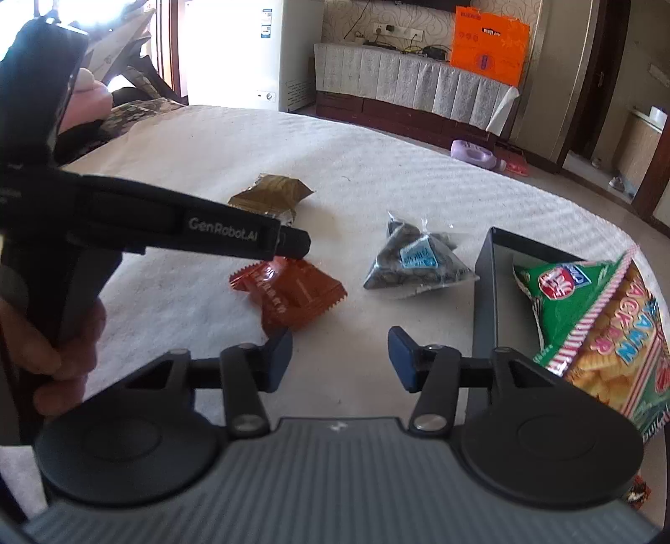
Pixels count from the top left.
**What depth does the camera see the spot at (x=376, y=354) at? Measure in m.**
0.183

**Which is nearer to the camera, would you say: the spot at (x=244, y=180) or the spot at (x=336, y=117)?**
spot at (x=244, y=180)

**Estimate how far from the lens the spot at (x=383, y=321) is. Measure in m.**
0.202

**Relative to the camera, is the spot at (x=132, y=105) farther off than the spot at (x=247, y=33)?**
no

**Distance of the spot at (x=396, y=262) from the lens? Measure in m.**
0.222

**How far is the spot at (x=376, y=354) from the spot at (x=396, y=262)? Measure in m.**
0.070

